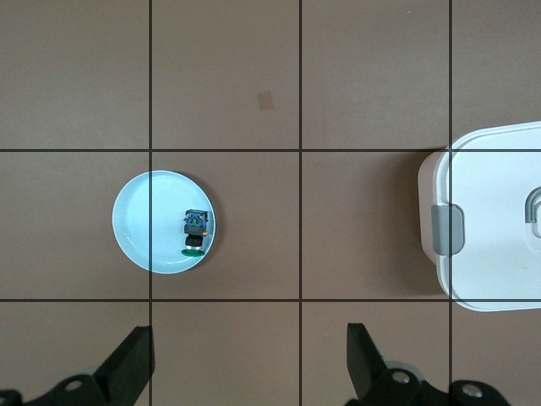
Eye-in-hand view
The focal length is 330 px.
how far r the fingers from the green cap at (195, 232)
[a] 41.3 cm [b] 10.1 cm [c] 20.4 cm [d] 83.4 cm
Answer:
a
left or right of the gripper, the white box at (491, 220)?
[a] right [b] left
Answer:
a
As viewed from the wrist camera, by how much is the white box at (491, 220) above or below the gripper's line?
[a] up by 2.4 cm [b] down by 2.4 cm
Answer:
a
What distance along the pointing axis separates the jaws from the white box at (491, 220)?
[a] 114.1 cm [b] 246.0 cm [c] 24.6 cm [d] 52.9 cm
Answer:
c
